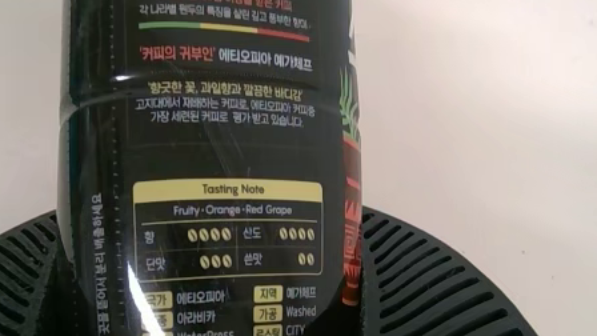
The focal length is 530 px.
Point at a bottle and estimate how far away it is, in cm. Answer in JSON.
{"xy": [208, 211], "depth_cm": 8.6}
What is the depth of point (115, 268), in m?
0.086
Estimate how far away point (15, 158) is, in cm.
23.4
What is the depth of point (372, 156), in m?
0.232
